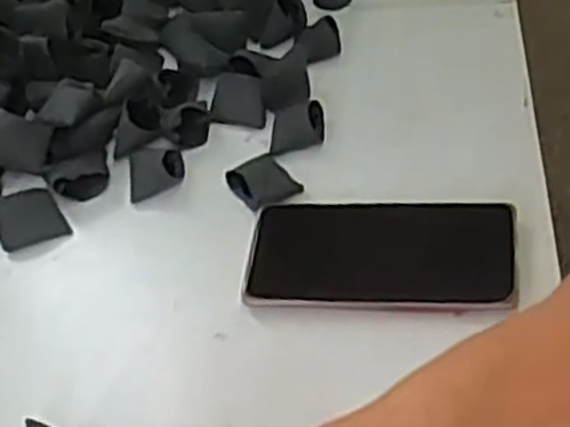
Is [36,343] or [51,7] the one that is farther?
[51,7]

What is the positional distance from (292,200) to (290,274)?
0.217ft

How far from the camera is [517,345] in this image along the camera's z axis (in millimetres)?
257

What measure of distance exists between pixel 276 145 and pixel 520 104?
176 mm

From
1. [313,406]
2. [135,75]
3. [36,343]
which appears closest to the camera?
[313,406]

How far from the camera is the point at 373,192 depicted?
0.573 m

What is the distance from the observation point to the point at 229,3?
69.1 centimetres

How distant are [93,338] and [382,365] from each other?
17.3 cm

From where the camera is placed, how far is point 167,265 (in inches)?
22.87

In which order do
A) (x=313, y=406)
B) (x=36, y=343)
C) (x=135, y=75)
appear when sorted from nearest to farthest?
(x=313, y=406)
(x=36, y=343)
(x=135, y=75)

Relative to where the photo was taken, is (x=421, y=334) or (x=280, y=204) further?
(x=280, y=204)

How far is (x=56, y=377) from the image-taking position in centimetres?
53.7

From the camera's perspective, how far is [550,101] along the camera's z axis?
5.271 feet

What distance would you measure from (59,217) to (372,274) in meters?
0.215

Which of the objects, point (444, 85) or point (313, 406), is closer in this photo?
point (313, 406)

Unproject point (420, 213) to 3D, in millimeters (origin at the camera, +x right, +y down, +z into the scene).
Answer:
(85, 0, 559)

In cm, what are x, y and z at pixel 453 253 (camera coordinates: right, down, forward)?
(10.3, 2.4, 53.8)

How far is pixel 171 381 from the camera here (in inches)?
20.69

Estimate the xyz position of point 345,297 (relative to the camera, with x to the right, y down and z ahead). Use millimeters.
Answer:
(36, 49, 523)

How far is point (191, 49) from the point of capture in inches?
26.18

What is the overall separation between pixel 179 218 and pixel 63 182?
0.079 m

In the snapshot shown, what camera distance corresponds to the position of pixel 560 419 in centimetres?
25.3

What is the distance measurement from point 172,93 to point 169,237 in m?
0.118
